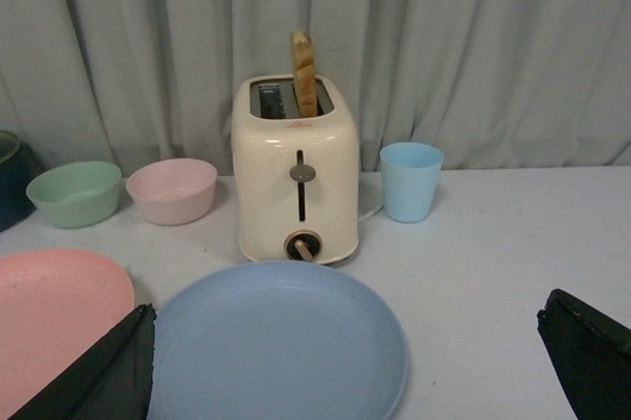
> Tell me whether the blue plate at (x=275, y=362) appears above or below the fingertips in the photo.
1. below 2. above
1. below
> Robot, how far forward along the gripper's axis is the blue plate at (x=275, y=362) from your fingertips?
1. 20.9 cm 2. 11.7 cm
1. 20.9 cm
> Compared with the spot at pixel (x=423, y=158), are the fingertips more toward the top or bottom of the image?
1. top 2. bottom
2. bottom
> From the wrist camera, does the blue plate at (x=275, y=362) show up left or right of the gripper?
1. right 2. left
2. left
